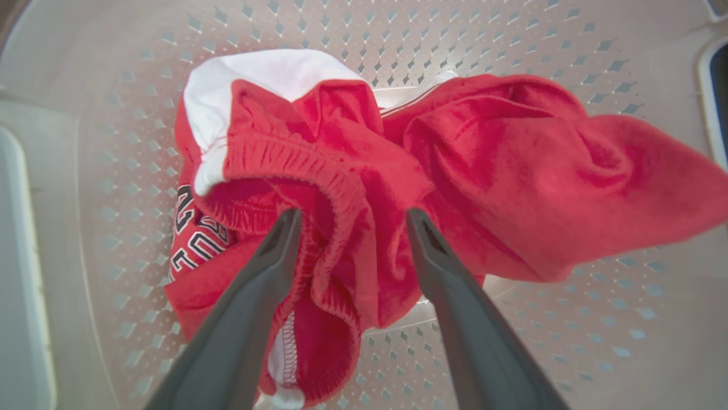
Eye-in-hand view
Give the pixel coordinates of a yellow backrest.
I'd need a view that shows the yellow backrest, and this one doesn't.
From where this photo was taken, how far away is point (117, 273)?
approx. 12.2 cm
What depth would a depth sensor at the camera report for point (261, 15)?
approx. 12.9 cm
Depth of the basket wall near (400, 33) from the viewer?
approx. 16.2 cm
